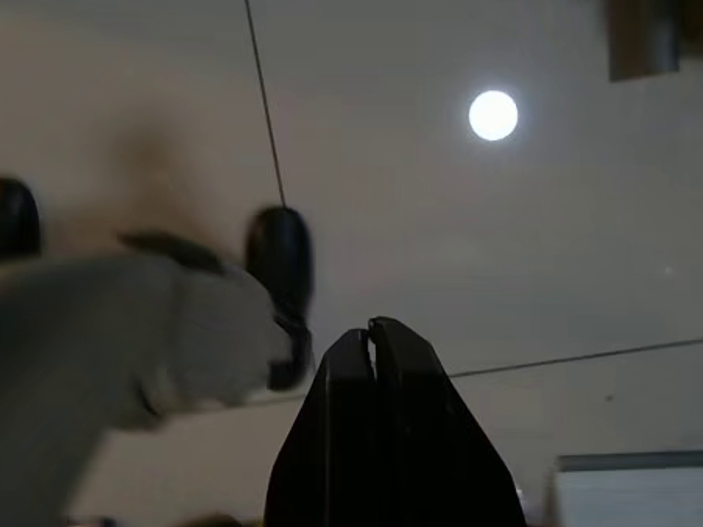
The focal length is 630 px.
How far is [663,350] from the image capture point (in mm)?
686

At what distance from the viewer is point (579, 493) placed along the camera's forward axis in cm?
68.3

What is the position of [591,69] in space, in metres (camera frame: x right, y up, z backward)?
(0.230, 0.188, -0.613)

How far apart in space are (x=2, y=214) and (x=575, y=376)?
0.609m

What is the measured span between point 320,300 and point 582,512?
0.350 m

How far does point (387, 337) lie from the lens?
95 mm

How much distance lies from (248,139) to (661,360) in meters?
0.489

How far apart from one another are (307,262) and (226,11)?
0.260 m

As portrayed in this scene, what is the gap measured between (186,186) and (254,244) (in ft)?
0.315

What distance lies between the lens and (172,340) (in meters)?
0.313

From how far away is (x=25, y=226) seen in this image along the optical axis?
0.618 meters

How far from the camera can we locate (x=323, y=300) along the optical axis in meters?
0.650

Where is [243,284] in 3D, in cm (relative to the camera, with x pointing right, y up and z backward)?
(-7.4, -1.4, -43.2)

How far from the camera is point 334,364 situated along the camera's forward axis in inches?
3.72

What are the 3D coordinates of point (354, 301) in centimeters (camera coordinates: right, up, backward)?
(0.2, -3.8, -64.8)

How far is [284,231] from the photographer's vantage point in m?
0.609

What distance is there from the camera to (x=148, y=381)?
0.987 feet

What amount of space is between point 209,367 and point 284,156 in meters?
0.325
